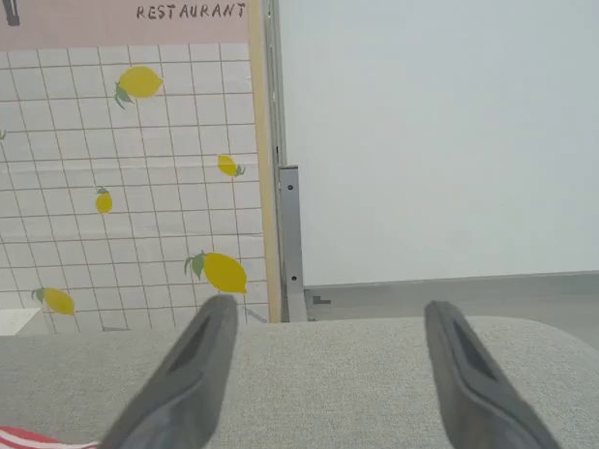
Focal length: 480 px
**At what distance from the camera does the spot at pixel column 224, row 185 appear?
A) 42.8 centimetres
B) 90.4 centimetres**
B

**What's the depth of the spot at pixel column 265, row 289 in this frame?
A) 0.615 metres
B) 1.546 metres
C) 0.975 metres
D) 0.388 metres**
C

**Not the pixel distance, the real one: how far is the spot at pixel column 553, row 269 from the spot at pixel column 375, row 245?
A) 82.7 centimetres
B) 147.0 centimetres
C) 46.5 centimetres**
C

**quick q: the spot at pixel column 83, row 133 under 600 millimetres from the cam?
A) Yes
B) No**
B

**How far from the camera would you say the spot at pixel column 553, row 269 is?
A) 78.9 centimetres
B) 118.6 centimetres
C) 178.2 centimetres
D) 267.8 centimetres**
B

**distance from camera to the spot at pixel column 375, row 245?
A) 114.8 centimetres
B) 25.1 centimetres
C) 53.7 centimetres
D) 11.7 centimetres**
A

